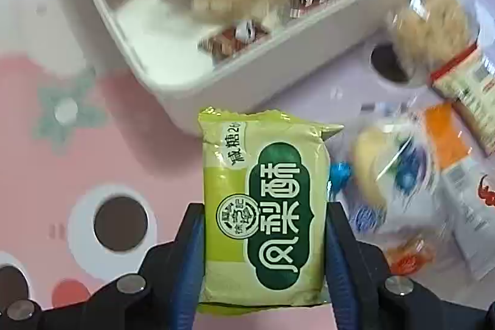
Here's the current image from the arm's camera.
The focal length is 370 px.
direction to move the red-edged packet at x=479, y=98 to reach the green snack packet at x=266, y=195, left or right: left
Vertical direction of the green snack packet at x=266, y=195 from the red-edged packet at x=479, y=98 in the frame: down
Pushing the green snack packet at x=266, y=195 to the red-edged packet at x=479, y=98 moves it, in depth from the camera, farther
